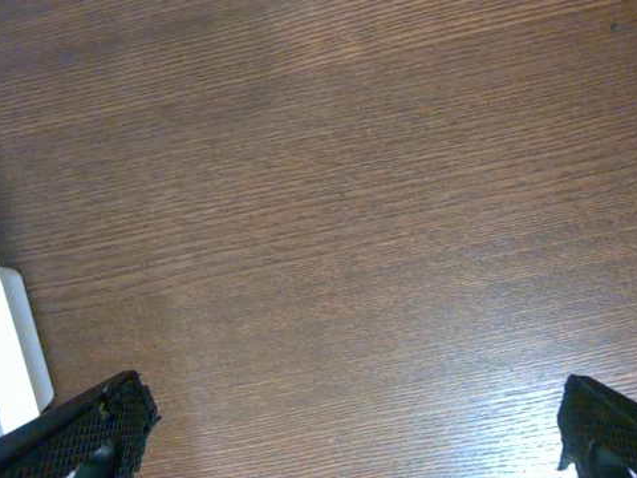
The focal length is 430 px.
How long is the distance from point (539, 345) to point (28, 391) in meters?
0.271

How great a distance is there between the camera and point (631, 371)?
0.234m

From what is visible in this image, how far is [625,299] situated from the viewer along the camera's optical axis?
233 millimetres

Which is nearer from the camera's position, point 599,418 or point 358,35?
point 599,418

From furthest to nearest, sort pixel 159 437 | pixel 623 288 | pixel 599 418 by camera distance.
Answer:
pixel 159 437 > pixel 623 288 > pixel 599 418

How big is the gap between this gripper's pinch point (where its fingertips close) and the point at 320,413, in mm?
174

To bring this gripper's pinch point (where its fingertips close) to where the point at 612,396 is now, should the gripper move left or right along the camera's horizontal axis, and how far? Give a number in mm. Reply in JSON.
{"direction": "right", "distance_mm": 47}

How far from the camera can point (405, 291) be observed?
0.809ft

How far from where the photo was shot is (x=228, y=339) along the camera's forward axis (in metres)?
0.259

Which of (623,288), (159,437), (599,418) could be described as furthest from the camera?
(159,437)

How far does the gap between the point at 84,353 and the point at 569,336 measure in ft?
0.942

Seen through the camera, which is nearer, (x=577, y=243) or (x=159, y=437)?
(x=577, y=243)

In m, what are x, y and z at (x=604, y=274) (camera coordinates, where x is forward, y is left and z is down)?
(0.234, -0.164, 0.020)

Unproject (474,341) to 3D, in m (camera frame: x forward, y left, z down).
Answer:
(0.243, -0.091, 0.060)

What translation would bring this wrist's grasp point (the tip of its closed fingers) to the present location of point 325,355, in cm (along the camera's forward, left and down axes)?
(15.8, 0.3, 3.3)

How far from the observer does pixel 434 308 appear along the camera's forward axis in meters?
0.245

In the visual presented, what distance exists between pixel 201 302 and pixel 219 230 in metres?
0.044

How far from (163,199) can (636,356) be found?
290mm

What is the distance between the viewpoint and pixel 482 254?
241 mm

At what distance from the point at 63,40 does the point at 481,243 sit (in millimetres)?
272

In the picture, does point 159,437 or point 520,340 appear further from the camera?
point 159,437

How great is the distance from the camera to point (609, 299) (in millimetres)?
234

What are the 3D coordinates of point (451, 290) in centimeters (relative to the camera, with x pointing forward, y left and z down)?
(24.4, -7.7, 3.0)

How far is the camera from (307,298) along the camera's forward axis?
0.829 ft

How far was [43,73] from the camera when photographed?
0.871ft

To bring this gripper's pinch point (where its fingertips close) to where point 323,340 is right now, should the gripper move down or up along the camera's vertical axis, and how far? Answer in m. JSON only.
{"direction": "down", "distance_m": 0.025}

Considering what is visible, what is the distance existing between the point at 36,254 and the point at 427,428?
0.835ft
